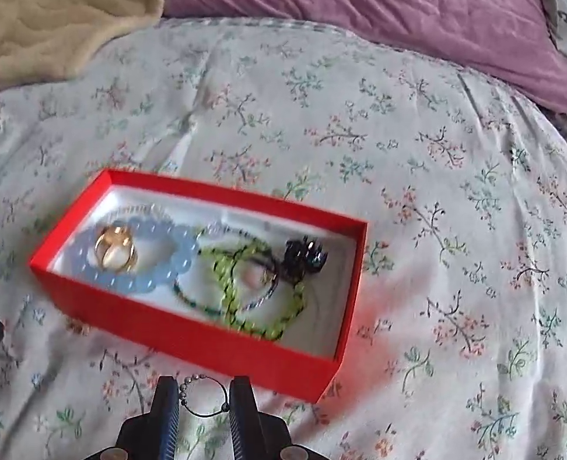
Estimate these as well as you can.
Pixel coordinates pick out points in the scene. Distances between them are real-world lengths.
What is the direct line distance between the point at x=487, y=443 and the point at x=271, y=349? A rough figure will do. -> 15 centimeters.
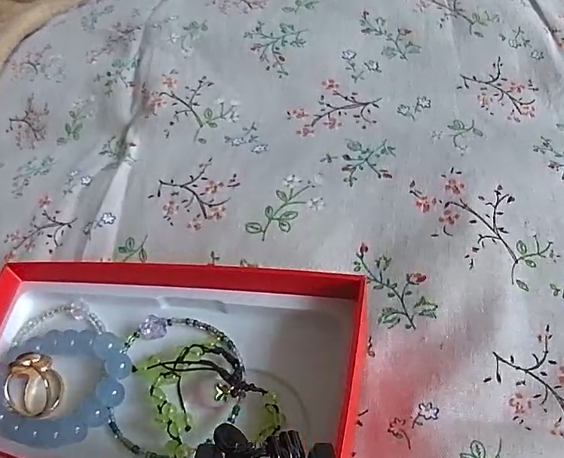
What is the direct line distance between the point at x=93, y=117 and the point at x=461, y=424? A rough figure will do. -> 34 centimeters.
